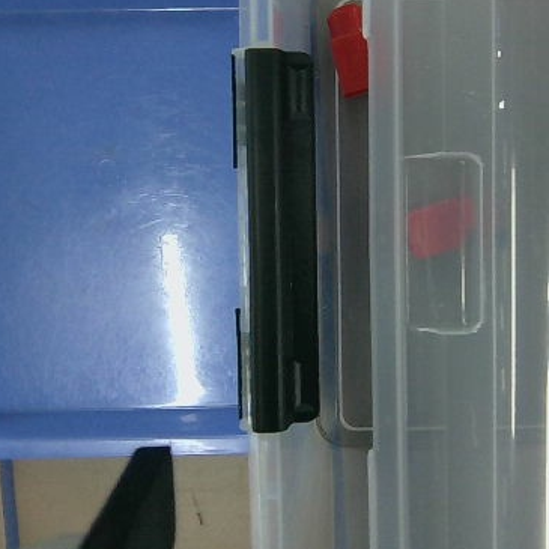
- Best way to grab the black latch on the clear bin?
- Hook its long edge and pull gently.
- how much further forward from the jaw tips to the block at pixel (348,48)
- approximately 0.308 meters
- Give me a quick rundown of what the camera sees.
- A shiny blue tray sits on the left, next to a translucent plastic container with a long black latch. Two red objects are on the right, one of them blurred behind the cloudy plastic. A dark pointed shape, probably a gripper finger, pokes in at the bottom left over a tan surface.
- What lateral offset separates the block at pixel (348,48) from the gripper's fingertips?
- 0.005 meters left
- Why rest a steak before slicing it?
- Resting helps the meat hold on to more of its juices when it's cut.
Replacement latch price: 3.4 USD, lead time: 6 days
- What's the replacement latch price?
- 3.4 USD
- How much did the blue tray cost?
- Can't tell from a photo.
